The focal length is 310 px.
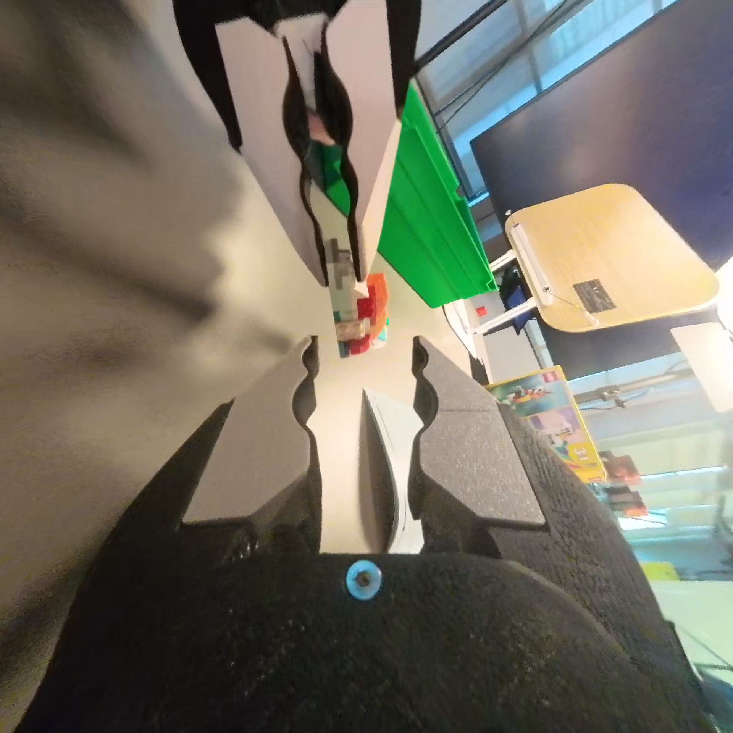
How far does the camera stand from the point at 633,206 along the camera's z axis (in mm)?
579

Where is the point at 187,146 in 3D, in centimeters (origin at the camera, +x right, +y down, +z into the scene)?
(-10.4, -12.8, 17.9)

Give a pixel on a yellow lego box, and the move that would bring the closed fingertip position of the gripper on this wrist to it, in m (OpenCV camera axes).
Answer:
(555, 420), offset (0.307, 0.101, 0.346)

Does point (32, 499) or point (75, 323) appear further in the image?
point (75, 323)

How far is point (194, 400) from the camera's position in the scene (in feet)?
0.435

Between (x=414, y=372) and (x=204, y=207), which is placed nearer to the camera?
(x=414, y=372)

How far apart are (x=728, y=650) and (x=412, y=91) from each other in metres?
6.643

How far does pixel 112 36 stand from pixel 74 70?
0.045m

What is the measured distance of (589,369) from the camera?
2.076m

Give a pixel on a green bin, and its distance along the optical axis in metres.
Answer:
(428, 222), 0.340 metres

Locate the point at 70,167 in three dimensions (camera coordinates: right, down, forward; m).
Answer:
(-0.118, -0.079, 0.123)

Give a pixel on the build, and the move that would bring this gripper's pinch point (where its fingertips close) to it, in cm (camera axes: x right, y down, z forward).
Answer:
(353, 317), offset (-0.6, -1.1, 0.0)

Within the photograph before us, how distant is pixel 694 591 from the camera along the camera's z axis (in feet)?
13.823

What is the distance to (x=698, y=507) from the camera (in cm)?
472.1

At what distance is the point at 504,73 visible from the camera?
218.2 cm

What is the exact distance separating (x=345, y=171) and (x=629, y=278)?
1.915 feet

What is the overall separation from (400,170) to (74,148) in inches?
9.36

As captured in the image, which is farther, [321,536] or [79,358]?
[321,536]

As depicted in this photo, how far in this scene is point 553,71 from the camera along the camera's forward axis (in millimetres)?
2164

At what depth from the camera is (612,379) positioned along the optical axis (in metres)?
4.076
